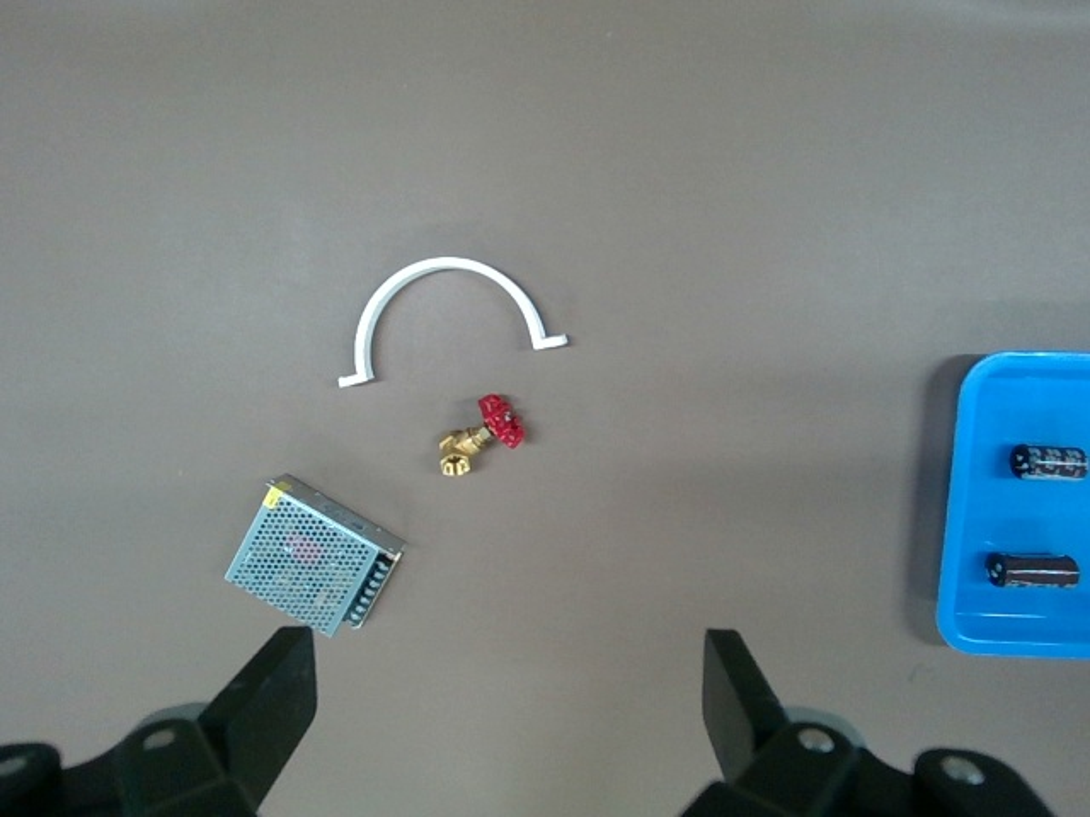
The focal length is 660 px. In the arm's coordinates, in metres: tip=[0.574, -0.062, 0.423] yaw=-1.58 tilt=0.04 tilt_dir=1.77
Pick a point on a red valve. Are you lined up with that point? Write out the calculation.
Red valve: pixel (498, 412)
Going straight down, the gripper lands at: (559, 438)
Gap right in the picture: about -0.049 m
Gap up in the picture: about 0.028 m
Picture right, in the arm's axes = (cos(yaw), sin(yaw)) = (cos(-1.58), sin(-1.58)) = (-0.009, -1.000)
Picture up, in the arm's axes = (-sin(yaw), cos(yaw)) = (1.000, -0.009)
Move = gap right * picture right + gap up * picture up = -0.049 * (-0.009, -1.000) + 0.028 * (1.000, -0.009) = (0.028, 0.049) m
Goal = tip + move = (0.574, -0.062) + (0.028, 0.049) = (0.602, -0.013) m
Distance to move = sqrt(0.028^2 + 0.049^2) = 0.056 m
Lined up (within 0.02 m)? 0.056 >= 0.02, so no
